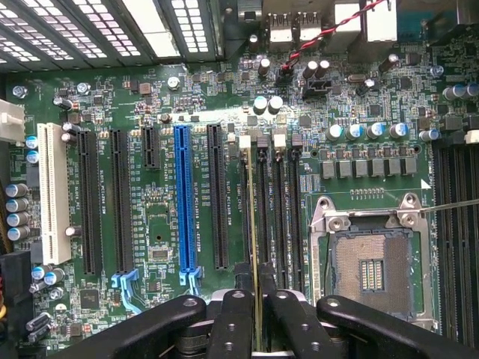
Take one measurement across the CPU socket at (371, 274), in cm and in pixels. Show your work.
True size ≈ 5.1 cm
Endpoints: (331, 275), (411, 274)
Size in pixels = sqrt((411 - 331)^2 + (275 - 274)^2) = 80 px
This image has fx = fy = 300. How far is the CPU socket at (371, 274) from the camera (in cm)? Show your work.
Distance = focal length * true size / size in pixels = 300 * 5.1 / 80 = 19.1 cm
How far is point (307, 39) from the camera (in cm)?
17.5
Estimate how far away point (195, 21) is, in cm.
14.4
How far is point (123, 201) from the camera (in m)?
0.188
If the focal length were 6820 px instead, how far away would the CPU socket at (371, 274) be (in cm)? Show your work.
Distance = focal length * true size / size in pixels = 6820 * 5.1 / 80 = 434.8 cm
